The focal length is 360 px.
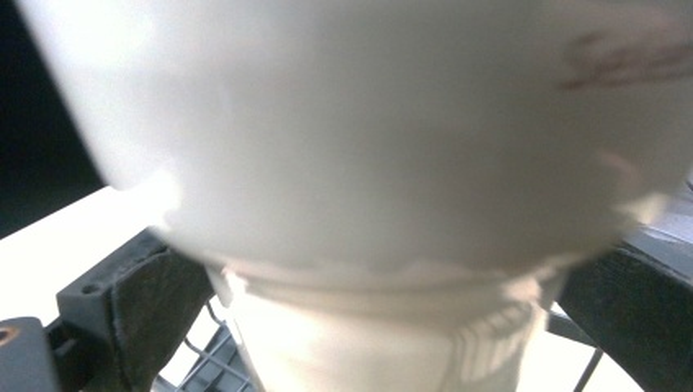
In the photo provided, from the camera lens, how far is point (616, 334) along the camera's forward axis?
0.233ft

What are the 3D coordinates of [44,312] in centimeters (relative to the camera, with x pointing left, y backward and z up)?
(23.9, -28.0, -9.3)

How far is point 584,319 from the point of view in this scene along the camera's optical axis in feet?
0.253

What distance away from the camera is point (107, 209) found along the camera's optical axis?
40.0 cm

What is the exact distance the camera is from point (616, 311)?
70 millimetres

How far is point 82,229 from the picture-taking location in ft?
1.217

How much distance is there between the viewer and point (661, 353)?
64mm

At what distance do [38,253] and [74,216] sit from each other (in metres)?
0.061

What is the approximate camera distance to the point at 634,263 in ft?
0.218

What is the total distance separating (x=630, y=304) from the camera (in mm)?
68

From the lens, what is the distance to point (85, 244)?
350 millimetres

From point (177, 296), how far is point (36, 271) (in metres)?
0.353

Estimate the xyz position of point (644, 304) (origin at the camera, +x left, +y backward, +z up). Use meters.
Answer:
(-0.055, -0.065, -0.020)

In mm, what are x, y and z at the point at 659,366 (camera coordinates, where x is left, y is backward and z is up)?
(-57, -64, -31)
